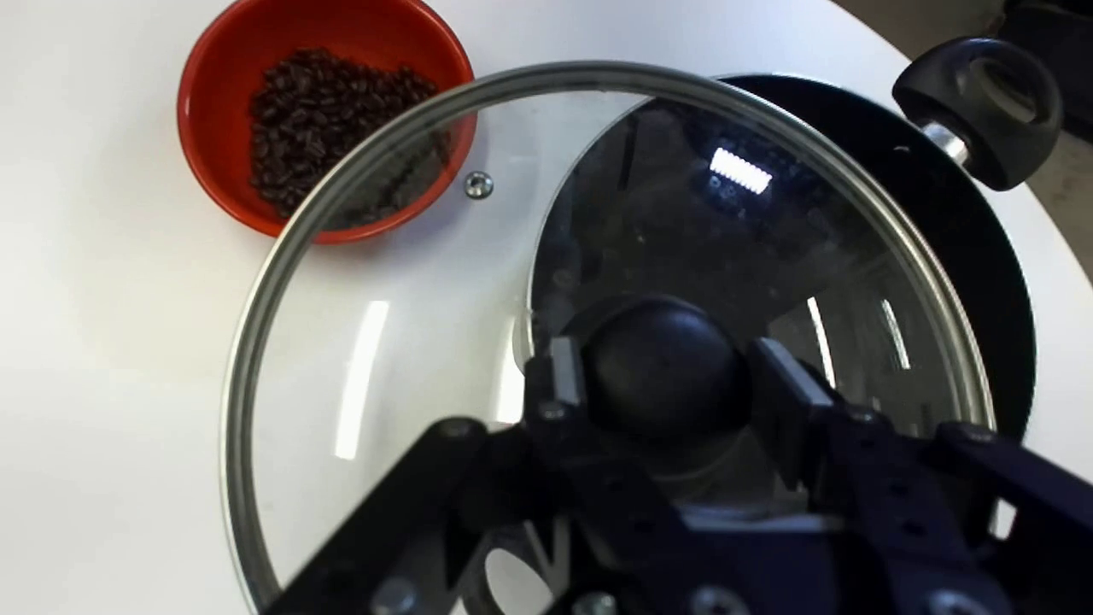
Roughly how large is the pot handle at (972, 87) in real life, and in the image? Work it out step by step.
Physical span ≈ 8.1 cm
Edges: (930, 49), (1048, 156)
Span in the image = sqrt((1048 - 930)^2 + (156 - 49)^2) = 159 px
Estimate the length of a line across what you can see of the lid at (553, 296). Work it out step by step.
Physical span ≈ 23.6 cm
Edges: (228, 377), (900, 210)
Span in the image = sqrt((900 - 228)^2 + (377 - 210)^2) = 692 px
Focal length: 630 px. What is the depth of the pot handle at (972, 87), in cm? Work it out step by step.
Distance from the camera = focal length * physical span / span in the image = 630 * 8.1 / 159 = 32.1 cm
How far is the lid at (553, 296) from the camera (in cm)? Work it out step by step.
Distance from the camera = focal length * physical span / span in the image = 630 * 23.6 / 692 = 21.5 cm
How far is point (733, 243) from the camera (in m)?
0.228
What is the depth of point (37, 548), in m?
0.350
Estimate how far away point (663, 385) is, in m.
0.157
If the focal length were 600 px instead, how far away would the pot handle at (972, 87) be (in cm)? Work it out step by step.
Distance from the camera = focal length * physical span / span in the image = 600 * 8.1 / 159 = 30.6 cm
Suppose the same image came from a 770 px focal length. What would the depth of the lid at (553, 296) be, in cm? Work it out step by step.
Distance from the camera = focal length * physical span / span in the image = 770 * 23.6 / 692 = 26.3 cm
